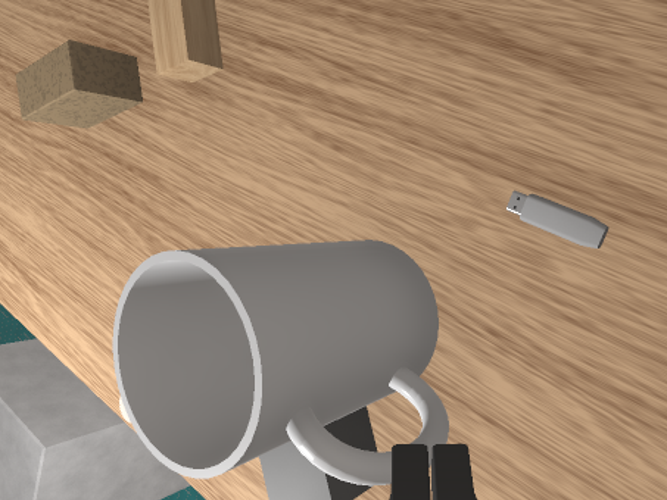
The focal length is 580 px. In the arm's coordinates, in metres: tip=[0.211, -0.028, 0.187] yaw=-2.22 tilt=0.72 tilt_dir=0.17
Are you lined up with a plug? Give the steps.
Plug: at (558, 219)
Where the gripper would land, going straight down: (622, 320)
Gap right in the picture ≈ -0.022 m
Gap up in the picture ≈ 0.037 m
Picture right, in the arm's axes = (cos(yaw), sin(yaw)) = (cos(-2.22), sin(-2.22)) = (-0.605, -0.797)
Picture up, in the arm's axes = (-sin(yaw), cos(yaw)) = (0.797, -0.605)
Move = gap right × picture right + gap up × picture up = -0.022 × (-0.605, -0.797) + 0.037 × (0.797, -0.605) = (0.043, -0.005) m
Goal = tip + move = (0.211, -0.028) + (0.043, -0.005) = (0.254, -0.033) m
Length of the move = √(0.043² + (-0.005)²) = 0.043 m
Lined up (within 0.02 m)? 0.043 ≥ 0.02, so no
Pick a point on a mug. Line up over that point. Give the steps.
Mug: at (304, 347)
Where the gripper would land, going straight down: (622, 320)
Gap right in the picture ≈ -0.077 m
Gap up in the picture ≈ -0.002 m
Picture right, in the arm's axes = (cos(yaw), sin(yaw)) = (cos(-2.22), sin(-2.22)) = (-0.605, -0.797)
Picture up, in the arm's axes = (-sin(yaw), cos(yaw)) = (0.797, -0.605)
Move = gap right × picture right + gap up × picture up = -0.077 × (-0.605, -0.797) + (-0.002) × (0.797, -0.605) = (0.045, 0.063) m
Goal = tip + move = (0.211, -0.028) + (0.045, 0.063) = (0.256, 0.035) m
Length of the move = √(0.045² + 0.063²) = 0.077 m
Lined up before moving (within 0.02 m)? 0.077 ≥ 0.02, so no
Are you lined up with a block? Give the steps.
Block: at (308, 481)
Where the gripper would land, going straight down: (622, 320)
Gap right in the picture ≈ -0.119 m
Gap up in the picture ≈ -0.074 m
Picture right, in the arm's axes = (cos(yaw), sin(yaw)) = (cos(-2.22), sin(-2.22)) = (-0.605, -0.797)
Picture up, in the arm's axes = (-sin(yaw), cos(yaw)) = (0.797, -0.605)
Move = gap right × picture right + gap up × picture up = -0.119 × (-0.605, -0.797) + (-0.074) × (0.797, -0.605) = (0.013, 0.140) m
Goal = tip + move = (0.211, -0.028) + (0.013, 0.140) = (0.224, 0.112) m
Length of the move = √(0.013² + 0.140²) = 0.141 m
Lined up (within 0.02 m)? 0.141 ≥ 0.02, so no
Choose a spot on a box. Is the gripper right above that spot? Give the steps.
Box: at (78, 86)
Where the gripper would land, going straight down: (622, 320)
Gap right in the picture ≈ -0.278 m
Gap up in the picture ≈ 0.110 m
Picture right, in the arm's axes = (cos(yaw), sin(yaw)) = (cos(-2.22), sin(-2.22)) = (-0.605, -0.797)
Picture up, in the arm's axes = (-sin(yaw), cos(yaw)) = (0.797, -0.605)
Move = gap right × picture right + gap up × picture up = -0.278 × (-0.605, -0.797) + 0.110 × (0.797, -0.605) = (0.256, 0.155) m
Goal = tip + move = (0.211, -0.028) + (0.256, 0.155) = (0.467, 0.127) m
Length of the move = √(0.256² + 0.155²) = 0.299 m
Lined up (within 0.02 m)? 0.299 ≥ 0.02, so no
